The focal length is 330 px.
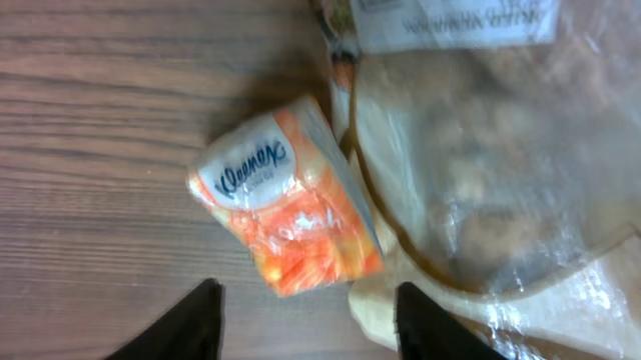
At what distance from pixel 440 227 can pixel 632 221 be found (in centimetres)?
5.4

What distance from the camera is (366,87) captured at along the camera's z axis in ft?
0.418

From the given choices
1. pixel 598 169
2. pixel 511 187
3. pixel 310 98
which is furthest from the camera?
pixel 310 98

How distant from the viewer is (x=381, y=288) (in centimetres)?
15.2

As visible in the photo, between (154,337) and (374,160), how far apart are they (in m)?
0.105

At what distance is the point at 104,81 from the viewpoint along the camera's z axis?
0.406ft

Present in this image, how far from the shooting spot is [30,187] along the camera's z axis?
0.473ft

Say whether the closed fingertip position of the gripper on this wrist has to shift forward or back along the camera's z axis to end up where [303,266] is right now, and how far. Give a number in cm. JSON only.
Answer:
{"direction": "forward", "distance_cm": 3.3}

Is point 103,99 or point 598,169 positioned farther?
point 103,99

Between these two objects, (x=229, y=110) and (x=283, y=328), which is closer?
(x=229, y=110)

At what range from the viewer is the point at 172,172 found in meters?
0.143

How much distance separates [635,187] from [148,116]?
0.156 m

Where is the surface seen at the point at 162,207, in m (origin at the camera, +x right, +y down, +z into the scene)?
(-0.072, 0.014, 0.151)

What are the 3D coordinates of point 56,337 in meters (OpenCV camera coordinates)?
(-0.156, 0.095, 0.192)

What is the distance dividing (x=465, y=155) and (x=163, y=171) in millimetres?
122

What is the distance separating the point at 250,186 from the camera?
0.110m

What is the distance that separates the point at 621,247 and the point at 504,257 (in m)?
0.033

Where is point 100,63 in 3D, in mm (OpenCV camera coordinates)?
(-81, -43, 121)

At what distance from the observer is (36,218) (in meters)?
0.152

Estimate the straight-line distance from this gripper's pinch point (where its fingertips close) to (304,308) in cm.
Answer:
9.9

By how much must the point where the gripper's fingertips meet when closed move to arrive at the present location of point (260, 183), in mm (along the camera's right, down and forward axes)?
(-19, -33, 15)

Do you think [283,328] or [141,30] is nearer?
[141,30]

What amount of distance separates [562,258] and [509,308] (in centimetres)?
2.6

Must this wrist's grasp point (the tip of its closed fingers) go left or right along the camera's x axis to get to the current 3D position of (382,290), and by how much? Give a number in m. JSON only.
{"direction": "right", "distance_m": 0.030}

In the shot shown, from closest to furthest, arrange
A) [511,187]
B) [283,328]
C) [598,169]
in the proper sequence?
[598,169], [511,187], [283,328]

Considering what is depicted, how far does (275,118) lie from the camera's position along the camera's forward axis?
10.7 cm

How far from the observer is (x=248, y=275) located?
17.2cm
